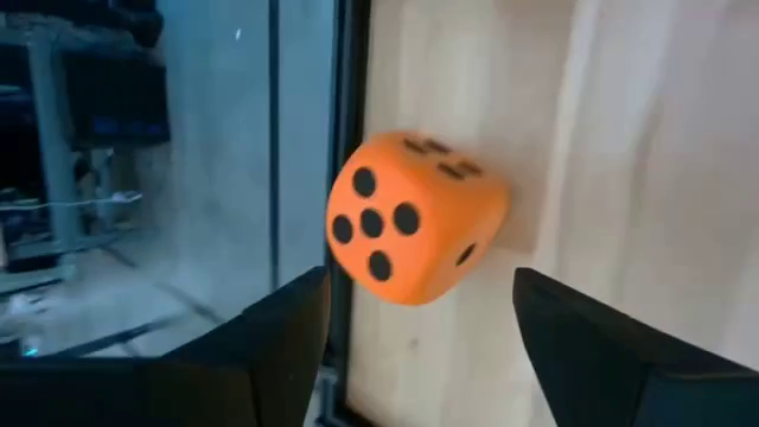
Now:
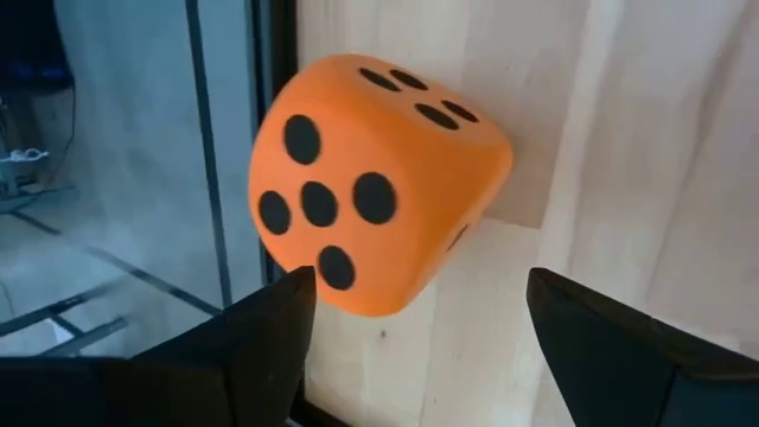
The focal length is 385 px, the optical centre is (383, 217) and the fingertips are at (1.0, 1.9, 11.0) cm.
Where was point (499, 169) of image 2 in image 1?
[495, 206]
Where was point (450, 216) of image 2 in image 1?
[457, 232]
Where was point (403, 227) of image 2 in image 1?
[424, 237]
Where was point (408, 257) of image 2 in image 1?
[427, 258]
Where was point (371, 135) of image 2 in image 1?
[407, 179]
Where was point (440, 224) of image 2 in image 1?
[450, 236]
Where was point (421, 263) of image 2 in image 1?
[436, 263]
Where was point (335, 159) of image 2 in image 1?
[384, 193]
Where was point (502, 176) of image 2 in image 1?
[498, 211]
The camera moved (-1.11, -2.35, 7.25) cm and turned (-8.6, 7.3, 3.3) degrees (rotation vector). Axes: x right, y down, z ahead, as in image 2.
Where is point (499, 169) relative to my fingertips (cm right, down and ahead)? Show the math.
In image 1: (495, 206)
Lens distortion: small
With the camera's turn undone = (495, 206) rotated by (8.6, -7.3, -3.3) degrees = (442, 144)
Disparity in x = 442 - 499 = -57 px
Pixels from centre = 442 - 383 = 59 px
Depth = (focal length * move right - pixels from centre * move ahead) / disparity = (385 * (-1.11) - 59 * 7.25) / (-57) = (-427.35 - 427.75) / (-57) = -855.1 / (-57) = 15.0 cm
Right of the camera = (x - centre x) * depth / focal length = (499 - 383) * 15.0 / 385 = 4.5 cm
Down from the camera = (y - centre y) * depth / focal length = (169 - 217) * 15.0 / 385 = -1.9 cm
Offset = (right, down, depth) - fingertips = (4.5, -1.9, 15.0) - (1.0, 1.9, 11.0) = (3.5, -3.8, 4.0) cm
Between the fingers? no
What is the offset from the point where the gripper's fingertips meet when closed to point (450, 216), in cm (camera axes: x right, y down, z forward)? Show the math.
In image 1: (457, 232)
Lens distortion: small
With the camera's turn undone = (457, 232) rotated by (8.6, -7.3, -3.3) degrees = (406, 171)
Disparity in y = 171 - 216 = -45 px
Pixels from centre = 171 - 217 = -46 px
Depth = (focal length * move down - pixels from centre * move ahead) / disparity = (385 * (-2.35) - (-46) * 7.25) / (-45) = (-904.75 - (-333.5)) / (-45) = -571.25 / (-45) = 12.7 cm
Right of the camera = (x - centre x) * depth / focal length = (450 - 383) * 12.7 / 385 = 2.2 cm
Down from the camera = (y - centre y) * depth / focal length = (216 - 217) * 12.7 / 385 = 0.0 cm
Offset = (right, down, depth) - fingertips = (2.2, 0.0, 12.7) - (1.0, 1.9, 11.0) = (1.2, -1.9, 1.7) cm
Between the fingers? no
